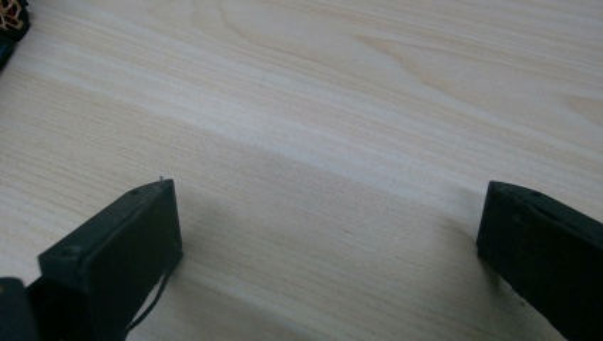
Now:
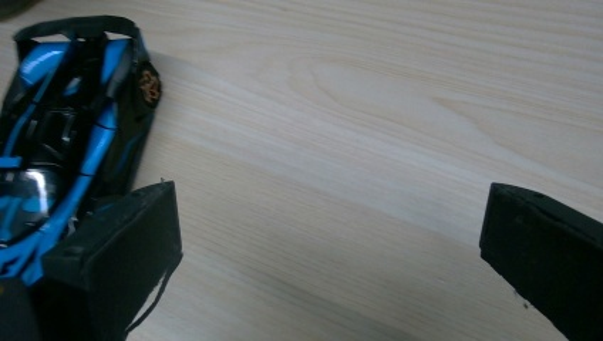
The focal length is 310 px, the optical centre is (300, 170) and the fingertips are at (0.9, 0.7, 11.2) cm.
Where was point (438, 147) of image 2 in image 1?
[357, 85]
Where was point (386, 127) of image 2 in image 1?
[298, 64]
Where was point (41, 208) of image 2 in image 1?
out of view
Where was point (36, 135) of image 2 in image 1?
out of view
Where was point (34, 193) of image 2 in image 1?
out of view
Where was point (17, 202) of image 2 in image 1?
out of view
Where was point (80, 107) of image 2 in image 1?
out of view
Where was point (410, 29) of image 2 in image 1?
out of view
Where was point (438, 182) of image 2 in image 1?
[354, 123]
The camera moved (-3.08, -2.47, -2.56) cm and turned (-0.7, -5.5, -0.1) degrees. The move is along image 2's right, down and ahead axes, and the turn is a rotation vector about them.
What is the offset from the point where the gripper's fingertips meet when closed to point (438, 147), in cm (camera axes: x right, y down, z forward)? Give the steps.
In image 1: (357, 85)
Lens distortion: small
Corrected for the turn = (357, 85) rotated by (0.7, 5.5, 0.1) degrees = (389, 79)
Shift in y = 79 - 147 = -68 px
Pixels from centre = 79 - 170 = -91 px
Depth = (focal length · move down - pixels from centre · move ahead) / shift = (310 · (-2.47) - (-91) · (-2.56)) / (-68) = (-765.7 - 232.96) / (-68) = -998.66 / (-68) = 14.7 cm
Right of the camera = (x - centre x) · depth / focal length = (438 - 300) · 14.7 / 310 = 6.5 cm
Down from the camera = (y - centre y) · depth / focal length = (147 - 170) · 14.7 / 310 = -1.1 cm
From the fingertips = (right, down, depth) - fingertips = (6.5, -1.1, 14.7) - (0.9, 0.7, 11.2) = (5.6, -1.8, 3.5) cm
Would the fingertips close on that exact spot? no
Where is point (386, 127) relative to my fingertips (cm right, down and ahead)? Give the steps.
In image 1: (298, 64)
Lens distortion: small
Corrected for the turn = (298, 64) rotated by (0.7, 5.5, 0.1) degrees = (328, 59)
Shift in y = 59 - 127 = -68 px
Pixels from centre = 59 - 170 = -111 px
Depth = (focal length · move down - pixels from centre · move ahead) / shift = (310 · (-2.47) - (-111) · (-2.56)) / (-68) = (-765.7 - 284.16) / (-68) = -1049.86 / (-68) = 15.4 cm
Right of the camera = (x - centre x) · depth / focal length = (386 - 300) · 15.4 / 310 = 4.3 cm
Down from the camera = (y - centre y) · depth / focal length = (127 - 170) · 15.4 / 310 = -2.1 cm
From the fingertips = (right, down, depth) - fingertips = (4.3, -2.1, 15.4) - (0.9, 0.7, 11.2) = (3.4, -2.8, 4.2) cm
Would the fingertips close on that exact spot? no
